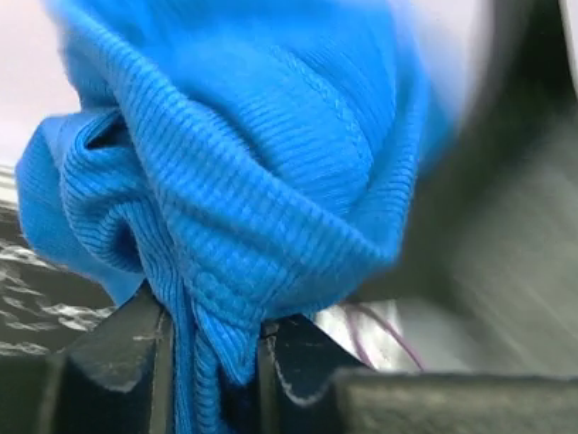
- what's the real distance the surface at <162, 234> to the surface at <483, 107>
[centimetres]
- Approx. 10 centimetres.
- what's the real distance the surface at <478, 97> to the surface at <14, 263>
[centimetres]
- Approx. 64 centimetres.
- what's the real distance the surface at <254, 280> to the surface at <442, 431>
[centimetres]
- Approx. 6 centimetres.
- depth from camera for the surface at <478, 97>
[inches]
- Approx. 6 inches.
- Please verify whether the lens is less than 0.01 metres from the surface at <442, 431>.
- No.
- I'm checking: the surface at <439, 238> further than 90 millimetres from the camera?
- Yes.
